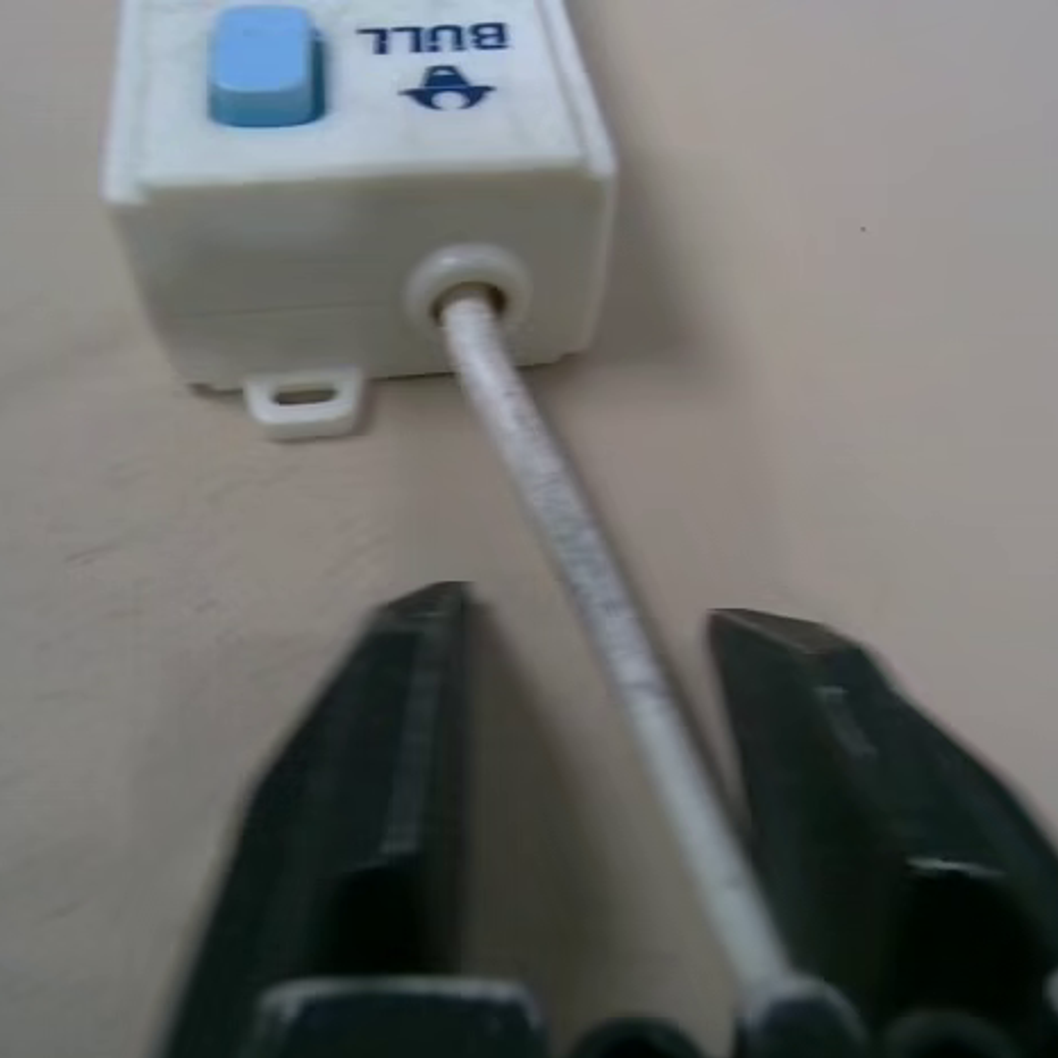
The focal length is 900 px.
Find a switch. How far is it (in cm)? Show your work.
Location: (264, 46)
Opposite edges: (210, 65), (318, 65)
Size in pixels = 318 − 210 = 108 px
Actual size ≈ 1.3 cm
Distance = focal length × actual size ÷ size in pixels = 900 × 1.3 ÷ 108 = 10.8 cm
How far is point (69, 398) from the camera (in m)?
0.12
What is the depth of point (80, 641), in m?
0.10
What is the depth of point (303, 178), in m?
0.10
